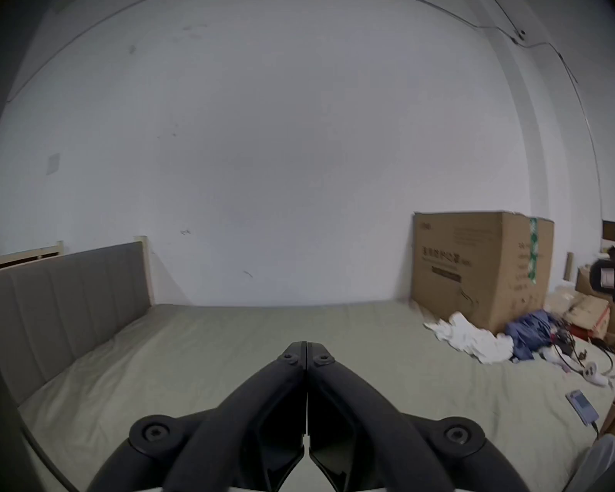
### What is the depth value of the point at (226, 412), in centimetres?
roughly 5.2cm

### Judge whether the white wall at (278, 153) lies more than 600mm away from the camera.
yes

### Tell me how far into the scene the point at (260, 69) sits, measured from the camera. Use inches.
roughly 38.2in

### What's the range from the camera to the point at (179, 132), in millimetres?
roughly 972mm

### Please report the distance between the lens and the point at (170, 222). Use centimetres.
roughly 102.5cm

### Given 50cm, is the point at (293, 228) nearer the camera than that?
no

